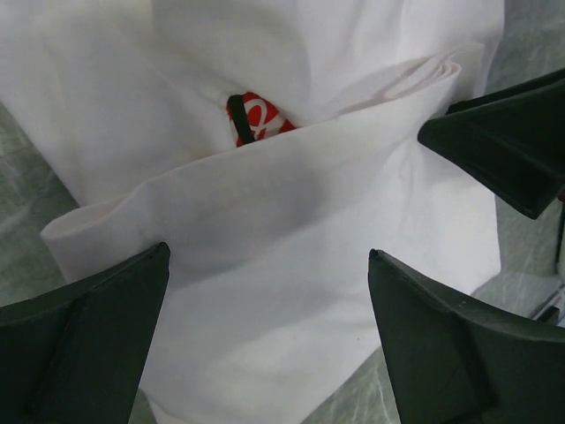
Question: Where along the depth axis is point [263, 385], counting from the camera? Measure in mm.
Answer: It's roughly 211 millimeters from the lens.

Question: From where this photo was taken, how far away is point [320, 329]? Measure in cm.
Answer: It's roughly 22.6 centimeters from the lens.

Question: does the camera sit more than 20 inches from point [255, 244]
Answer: nope

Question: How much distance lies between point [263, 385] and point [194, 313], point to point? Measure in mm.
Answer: About 73 millimeters apart.

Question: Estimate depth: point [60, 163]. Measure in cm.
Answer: Depth: 12.8 centimeters.

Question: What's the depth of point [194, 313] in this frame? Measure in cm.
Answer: It's about 17.5 centimeters away.

